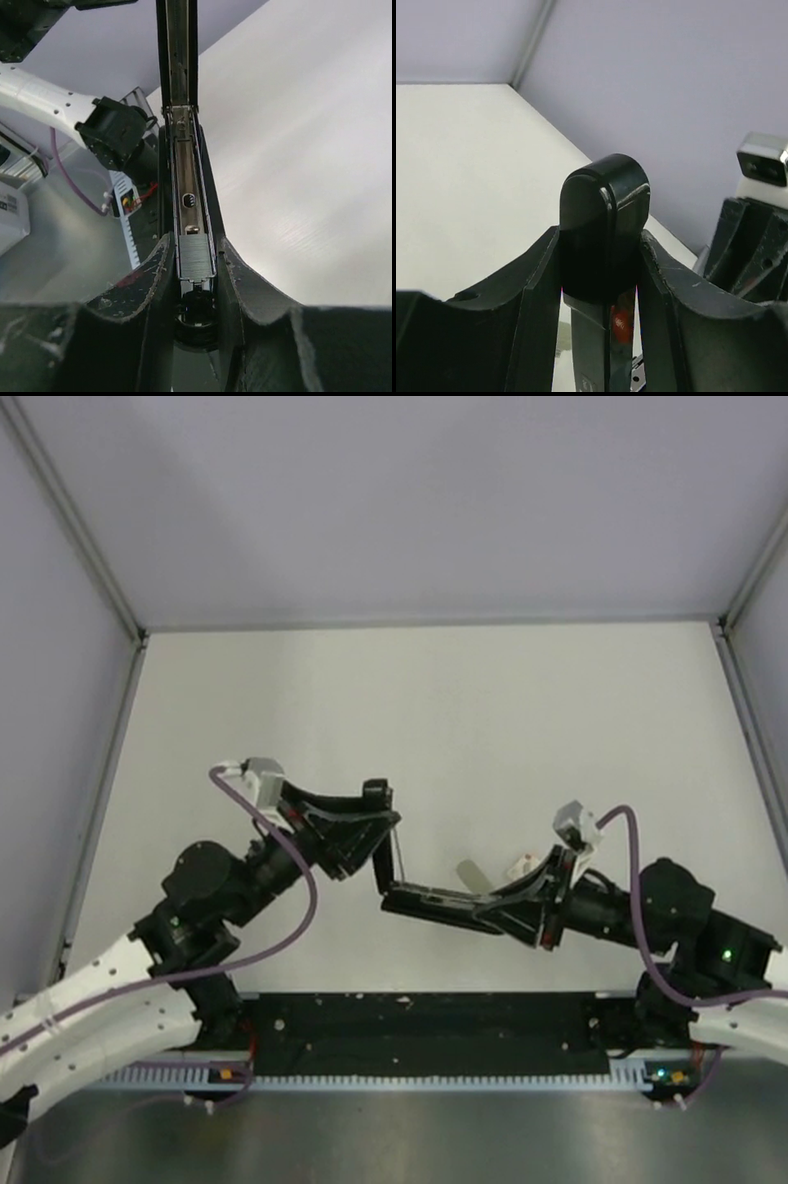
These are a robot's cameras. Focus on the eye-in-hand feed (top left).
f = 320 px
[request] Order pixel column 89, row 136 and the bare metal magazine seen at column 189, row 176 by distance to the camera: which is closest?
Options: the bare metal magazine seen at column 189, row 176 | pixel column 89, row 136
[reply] the bare metal magazine seen at column 189, row 176
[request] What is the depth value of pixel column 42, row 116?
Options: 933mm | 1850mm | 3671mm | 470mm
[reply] 470mm
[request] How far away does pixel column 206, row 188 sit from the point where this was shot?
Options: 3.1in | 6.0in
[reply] 6.0in
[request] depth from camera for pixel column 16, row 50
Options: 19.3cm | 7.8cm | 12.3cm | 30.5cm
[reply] 30.5cm
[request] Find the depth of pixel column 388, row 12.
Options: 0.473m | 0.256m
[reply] 0.473m
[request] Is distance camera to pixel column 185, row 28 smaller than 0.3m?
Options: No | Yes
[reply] Yes
